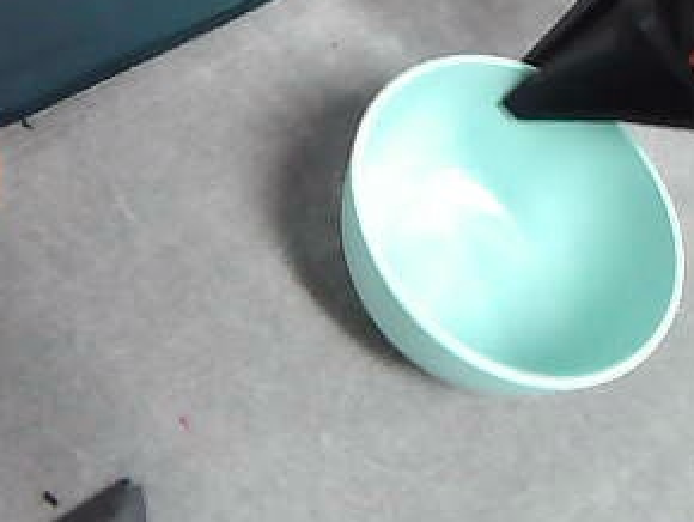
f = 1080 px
- the bowl @ 510,228 depth from viewpoint: 41.3 cm.
- the point at 159,164 depth from viewpoint: 37.5 cm.
- the point at 65,82 depth from viewpoint: 37.0 cm.
- the point at 132,266 depth from viewpoint: 35.6 cm.
- the point at 29,82 depth from viewpoint: 36.8 cm.
- the point at 374,520 depth from viewpoint: 34.7 cm.
